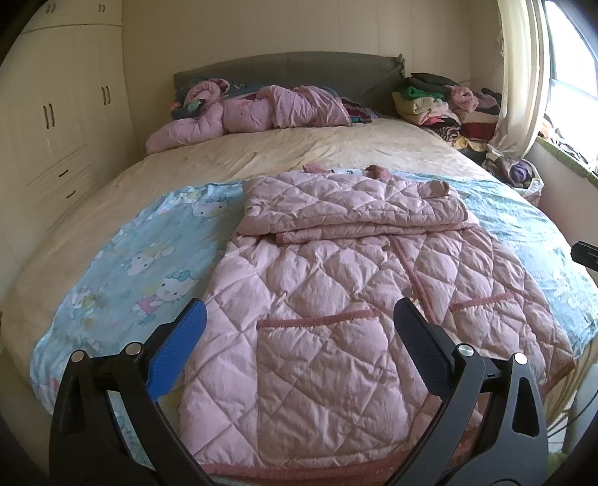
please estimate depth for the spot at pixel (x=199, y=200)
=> 60.2 cm
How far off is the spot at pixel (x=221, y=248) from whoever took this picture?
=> 40.9 cm
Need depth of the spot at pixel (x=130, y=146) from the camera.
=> 197.1 cm
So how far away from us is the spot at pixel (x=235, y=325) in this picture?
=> 23.8 cm
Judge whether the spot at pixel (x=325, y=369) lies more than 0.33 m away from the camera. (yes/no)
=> no
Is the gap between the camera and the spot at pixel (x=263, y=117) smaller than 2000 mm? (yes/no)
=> yes
